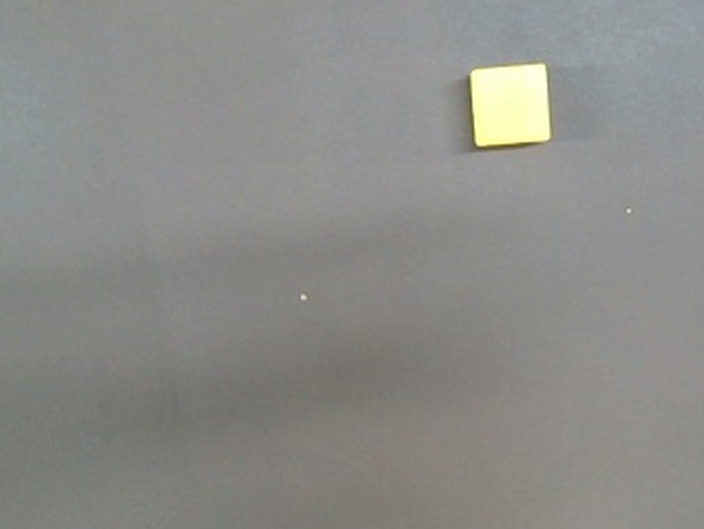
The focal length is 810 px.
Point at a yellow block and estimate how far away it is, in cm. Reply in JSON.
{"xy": [510, 99], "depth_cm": 52.6}
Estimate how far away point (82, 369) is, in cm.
61.8
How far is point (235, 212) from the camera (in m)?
0.592
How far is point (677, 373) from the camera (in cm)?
60.4
